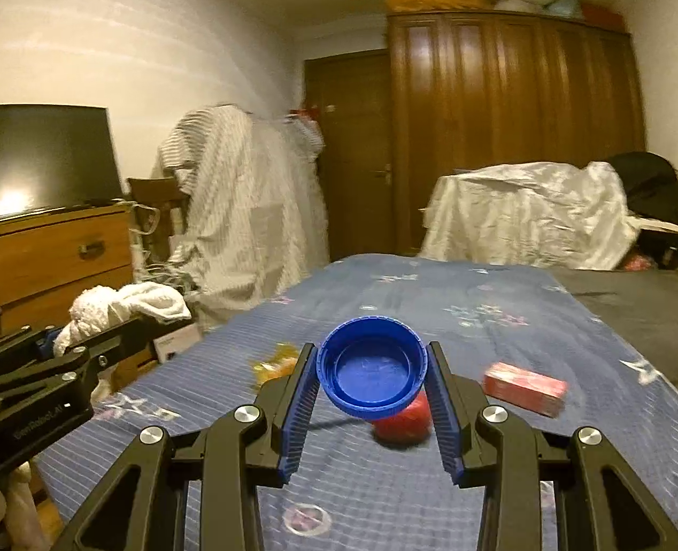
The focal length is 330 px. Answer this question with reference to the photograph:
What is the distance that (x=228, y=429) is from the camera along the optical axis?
7.5 cm

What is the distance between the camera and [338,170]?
268.4 cm

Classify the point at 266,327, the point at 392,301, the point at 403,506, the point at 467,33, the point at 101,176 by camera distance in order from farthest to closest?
the point at 467,33
the point at 101,176
the point at 392,301
the point at 266,327
the point at 403,506

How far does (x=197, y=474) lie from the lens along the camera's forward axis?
0.069 metres

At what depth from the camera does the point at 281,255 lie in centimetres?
174.9

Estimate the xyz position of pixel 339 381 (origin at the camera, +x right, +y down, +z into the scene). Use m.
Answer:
(0.000, 0.039, 0.118)

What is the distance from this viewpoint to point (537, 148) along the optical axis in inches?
66.49

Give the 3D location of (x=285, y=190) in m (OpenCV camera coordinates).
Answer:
(-0.321, -0.499, 1.906)

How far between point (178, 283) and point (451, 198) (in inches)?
49.73

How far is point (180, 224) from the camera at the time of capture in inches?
59.89

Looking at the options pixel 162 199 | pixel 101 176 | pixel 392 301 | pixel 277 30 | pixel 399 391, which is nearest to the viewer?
pixel 399 391

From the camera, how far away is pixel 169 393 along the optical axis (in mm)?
423

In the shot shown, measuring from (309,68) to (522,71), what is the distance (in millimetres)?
1833

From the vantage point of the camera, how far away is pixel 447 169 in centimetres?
193.2

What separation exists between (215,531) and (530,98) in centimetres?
232.9

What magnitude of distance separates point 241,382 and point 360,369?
40.9cm

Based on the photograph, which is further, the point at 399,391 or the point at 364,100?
the point at 364,100

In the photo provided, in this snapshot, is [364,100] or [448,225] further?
[364,100]

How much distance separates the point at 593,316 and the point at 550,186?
3.350ft

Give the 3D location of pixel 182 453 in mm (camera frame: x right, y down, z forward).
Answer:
(-43, 47, 71)

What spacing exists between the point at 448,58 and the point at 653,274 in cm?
178.5

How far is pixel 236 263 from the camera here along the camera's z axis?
4.763 ft

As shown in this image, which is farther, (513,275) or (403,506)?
(513,275)
